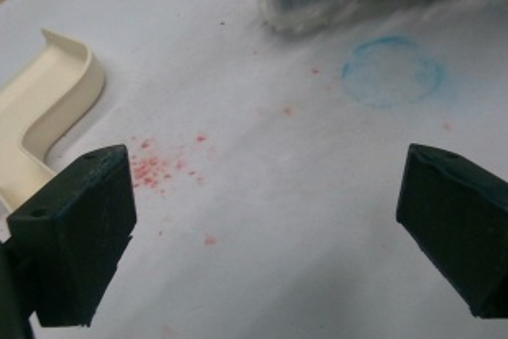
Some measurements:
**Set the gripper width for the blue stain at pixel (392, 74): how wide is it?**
Roughly 4 centimeters.

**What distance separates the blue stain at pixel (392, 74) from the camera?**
The camera is 17 centimeters from the blue stain at pixel (392, 74).

